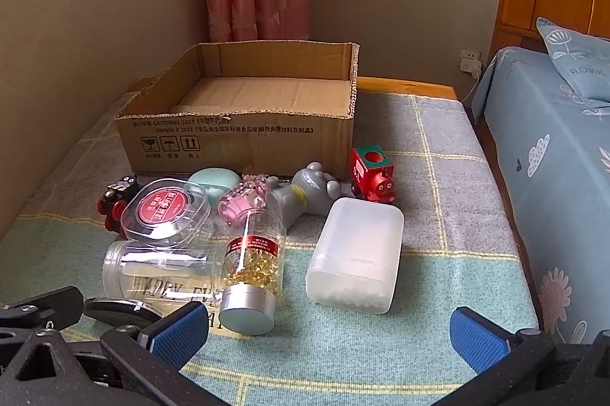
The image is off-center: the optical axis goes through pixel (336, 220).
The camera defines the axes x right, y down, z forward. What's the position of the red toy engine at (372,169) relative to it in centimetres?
(3.9, -4.6, 33.6)

